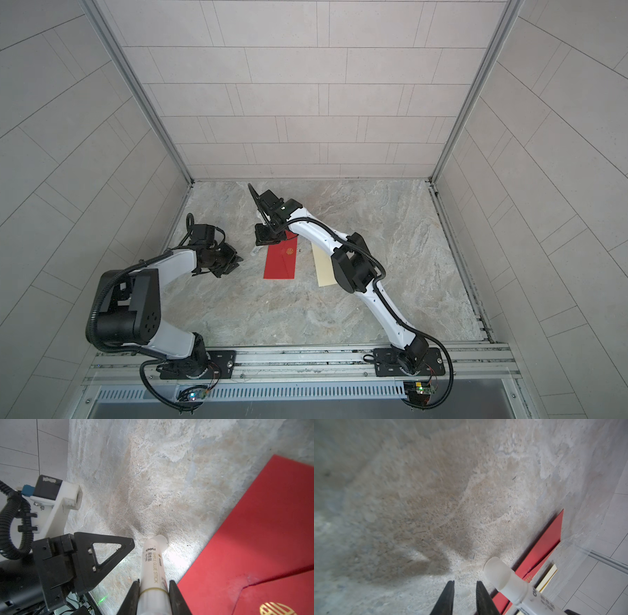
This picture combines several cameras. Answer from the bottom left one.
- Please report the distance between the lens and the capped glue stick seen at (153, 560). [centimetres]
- Roughly 11.1 centimetres
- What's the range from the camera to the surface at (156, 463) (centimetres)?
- Roughly 15.8 centimetres
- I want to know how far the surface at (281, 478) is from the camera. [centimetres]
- Roughly 9.4 centimetres
